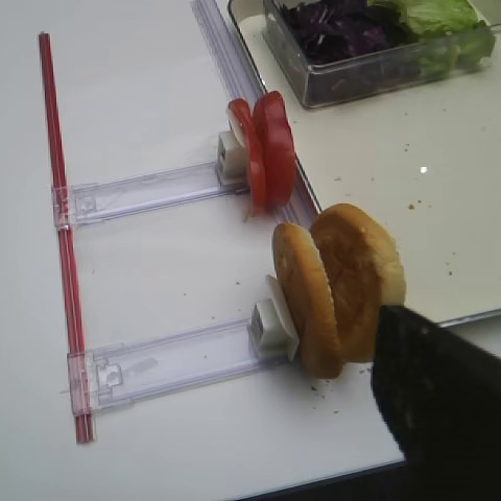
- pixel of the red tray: red tray not found
